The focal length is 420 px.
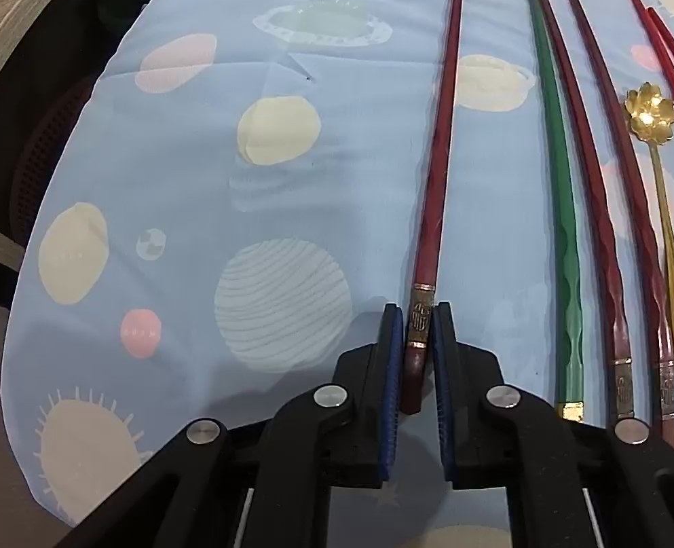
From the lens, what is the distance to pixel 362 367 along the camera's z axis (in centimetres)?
9.4

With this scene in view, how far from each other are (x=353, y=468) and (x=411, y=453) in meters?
0.055

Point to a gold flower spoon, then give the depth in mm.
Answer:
[660, 188], 124 mm

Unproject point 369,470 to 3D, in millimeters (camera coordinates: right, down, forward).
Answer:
(4, 35, 69)

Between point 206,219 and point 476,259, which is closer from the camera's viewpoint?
point 476,259

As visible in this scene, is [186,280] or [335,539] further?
[186,280]

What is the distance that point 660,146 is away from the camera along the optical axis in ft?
0.422

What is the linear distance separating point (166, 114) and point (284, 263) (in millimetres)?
98

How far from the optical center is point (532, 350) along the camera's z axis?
12.0 cm

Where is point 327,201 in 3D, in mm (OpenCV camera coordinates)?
(-4, -26, 147)

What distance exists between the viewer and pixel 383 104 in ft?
0.509

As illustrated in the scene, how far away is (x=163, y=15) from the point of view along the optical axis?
0.203 m

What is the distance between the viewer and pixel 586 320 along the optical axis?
0.118 meters

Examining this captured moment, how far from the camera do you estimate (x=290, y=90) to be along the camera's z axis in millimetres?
165

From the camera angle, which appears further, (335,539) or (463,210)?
(463,210)

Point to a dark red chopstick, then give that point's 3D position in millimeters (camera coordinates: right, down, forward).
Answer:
(440, 137), at (38, -50, 145)

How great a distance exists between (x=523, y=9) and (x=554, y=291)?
144 mm

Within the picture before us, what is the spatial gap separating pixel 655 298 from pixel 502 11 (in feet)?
0.496

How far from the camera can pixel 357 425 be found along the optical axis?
7.8 cm
